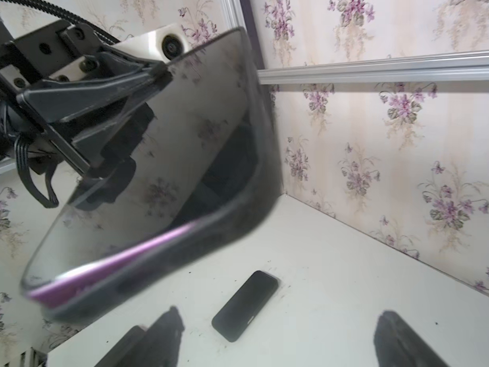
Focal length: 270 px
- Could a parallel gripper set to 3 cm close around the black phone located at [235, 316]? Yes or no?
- no
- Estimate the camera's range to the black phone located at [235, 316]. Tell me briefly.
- Somewhere near 55.3 cm.
